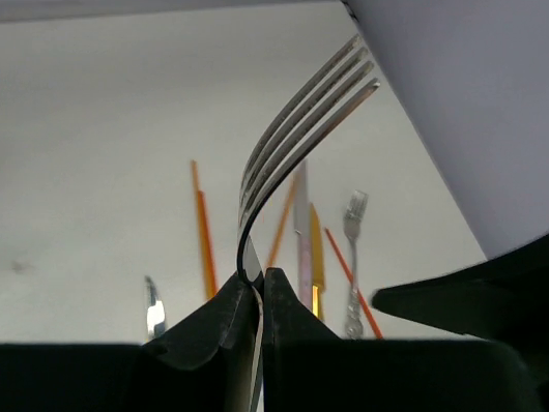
camera depth of the surface at (169, 299): 0.41 m.
estimated depth of the surface at (262, 16): 0.63 m.
distance camera to the surface at (310, 302): 0.48 m.
